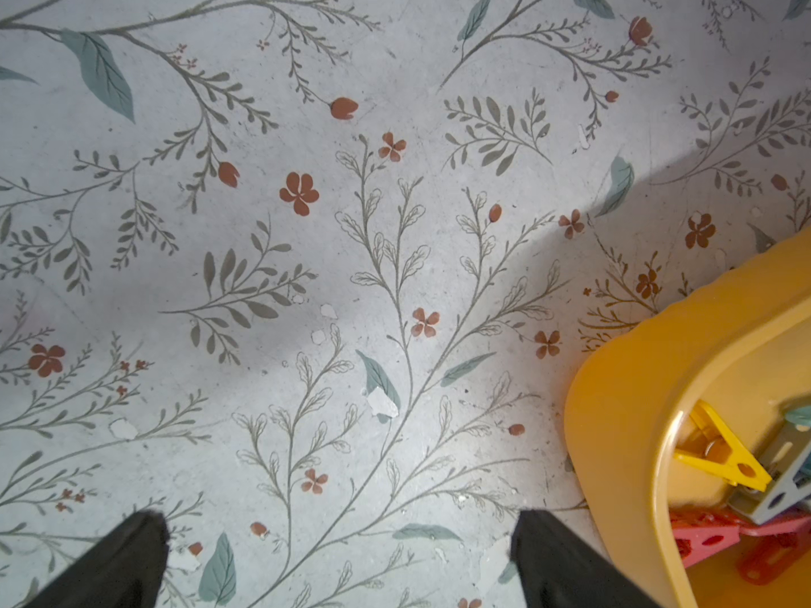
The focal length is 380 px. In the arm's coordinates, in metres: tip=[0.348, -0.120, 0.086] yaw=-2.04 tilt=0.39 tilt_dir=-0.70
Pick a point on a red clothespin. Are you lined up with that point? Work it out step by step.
Red clothespin: at (705, 528)
Where the gripper would land: (341, 415)
Gap right in the image ≈ 0.172 m
Gap up in the image ≈ -0.053 m
Image right, in the arm's axes = (cos(yaw), sin(yaw)) = (cos(-2.04), sin(-2.04)) = (-0.452, -0.892)
Image up, in the arm's axes = (-sin(yaw), cos(yaw)) = (0.892, -0.452)
Move = gap right × image right + gap up × image up = 0.172 × (-0.452, -0.892) + (-0.053) × (0.892, -0.452) = (-0.125, -0.129) m
Target = tip + move = (0.348, -0.120) + (-0.125, -0.129) = (0.223, -0.249) m
Distance to move = √((-0.125)² + (-0.129)²) = 0.180 m
Lined up (within 0.02 m)? 0.180 ≥ 0.02, so no
